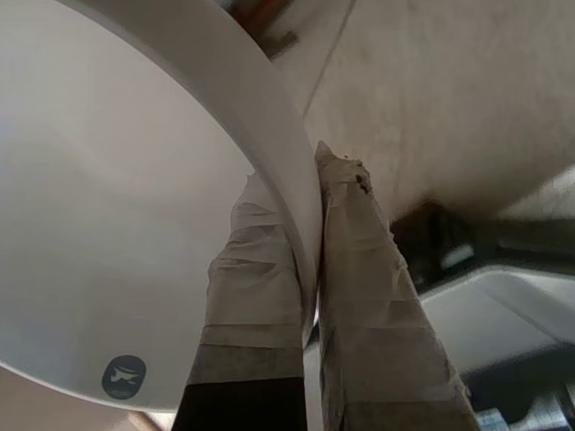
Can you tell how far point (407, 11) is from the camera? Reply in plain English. Looking through the camera, point (407, 11) is about 60.5 centimetres away.
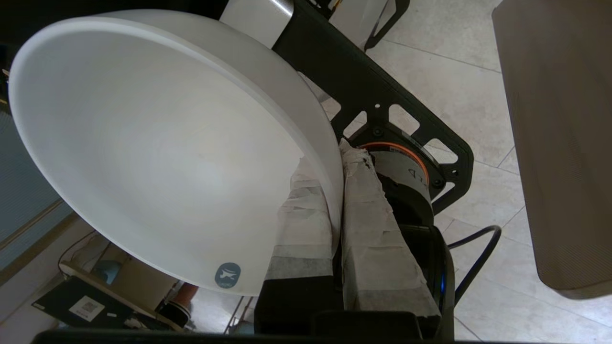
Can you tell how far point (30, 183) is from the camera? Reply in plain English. Looking through the camera, point (30, 183) is about 126.9 centimetres away.
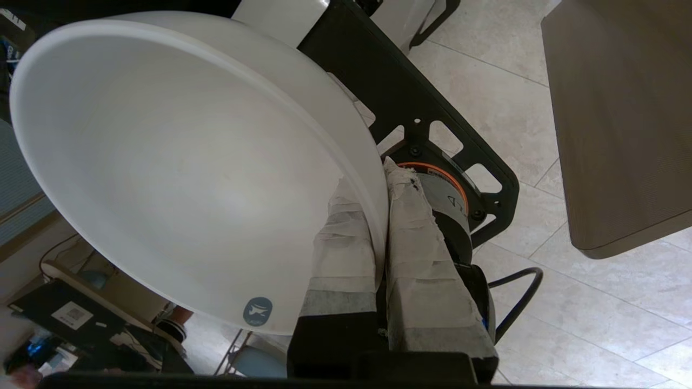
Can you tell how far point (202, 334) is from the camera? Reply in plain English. Looking through the camera, point (202, 334) is about 316.9 centimetres away.
